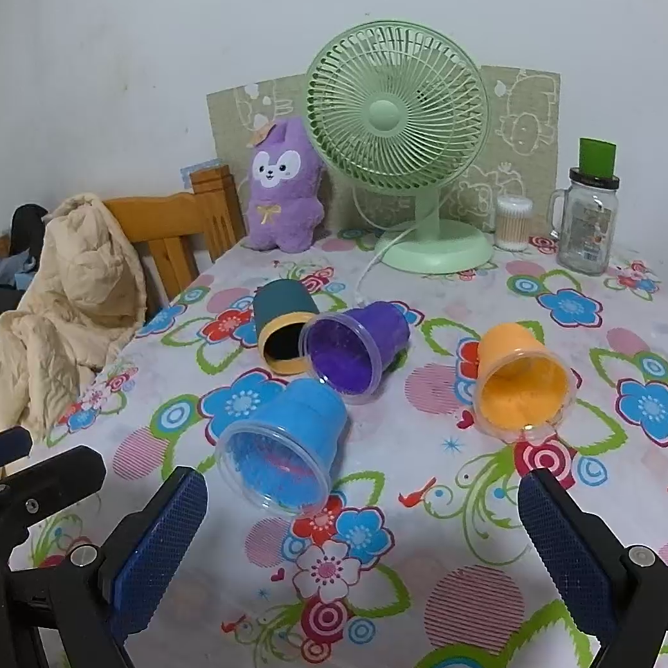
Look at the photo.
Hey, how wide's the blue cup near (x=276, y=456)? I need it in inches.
about 2.8 inches
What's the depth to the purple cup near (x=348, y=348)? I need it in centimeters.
about 37.8 centimeters
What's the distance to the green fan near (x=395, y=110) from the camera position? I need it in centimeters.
about 35.5 centimeters
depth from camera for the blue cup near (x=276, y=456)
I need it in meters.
about 0.277 meters
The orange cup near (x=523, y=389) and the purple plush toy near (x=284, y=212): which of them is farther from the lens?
the purple plush toy
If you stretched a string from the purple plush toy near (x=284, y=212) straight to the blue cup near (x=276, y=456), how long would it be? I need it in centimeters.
about 42.7 centimeters
